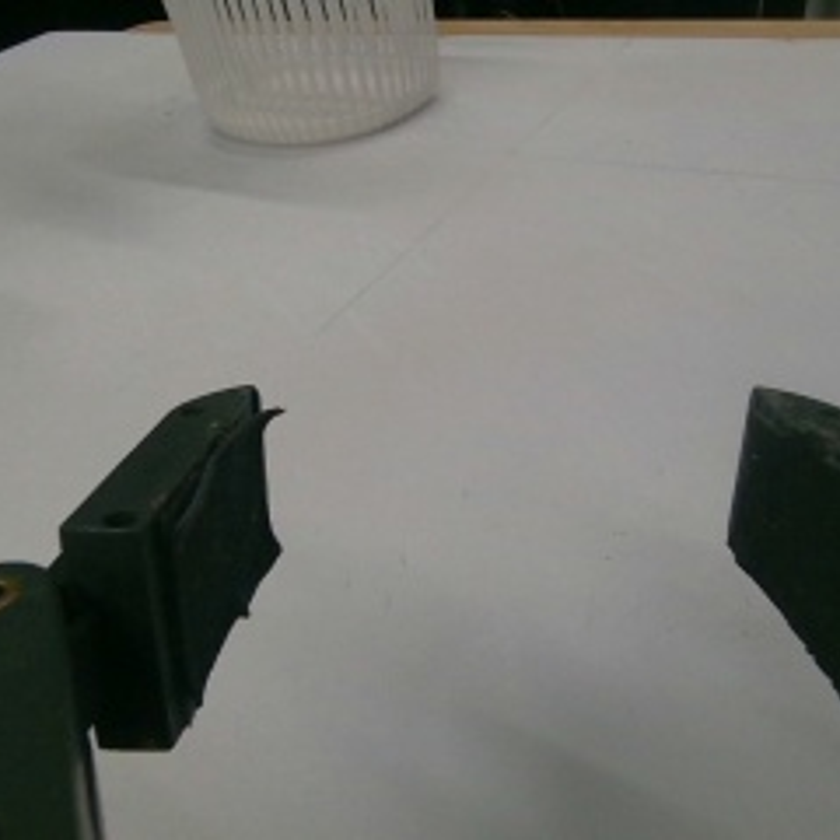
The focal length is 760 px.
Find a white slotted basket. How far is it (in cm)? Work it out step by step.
Location: (309, 68)
Endpoints: (190, 71), (435, 71)
Apparent size = 435 - 190 = 245 px
Real size ~ 11.5 cm
Depth = focal length * real size / apparent size = 760 * 11.5 / 245 = 35.7 cm
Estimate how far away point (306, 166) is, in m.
0.341
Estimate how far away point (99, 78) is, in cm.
49.2
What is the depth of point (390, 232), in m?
0.283
